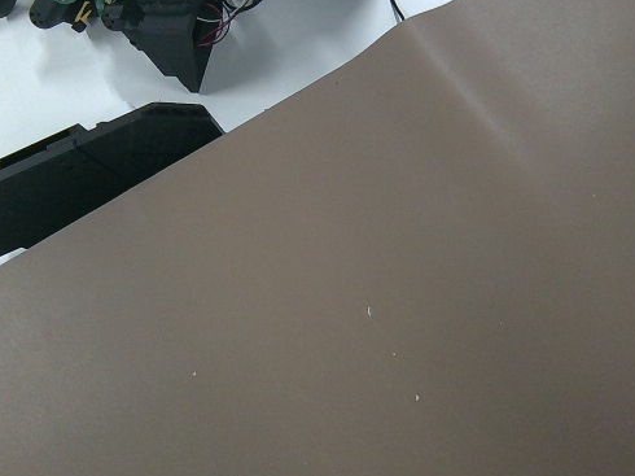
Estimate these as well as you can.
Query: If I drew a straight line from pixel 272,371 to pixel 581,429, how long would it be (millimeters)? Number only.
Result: 222
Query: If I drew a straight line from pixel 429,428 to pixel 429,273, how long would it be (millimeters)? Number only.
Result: 113
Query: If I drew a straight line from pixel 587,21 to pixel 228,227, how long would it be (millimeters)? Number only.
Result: 343
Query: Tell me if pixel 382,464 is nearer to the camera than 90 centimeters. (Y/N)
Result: Y
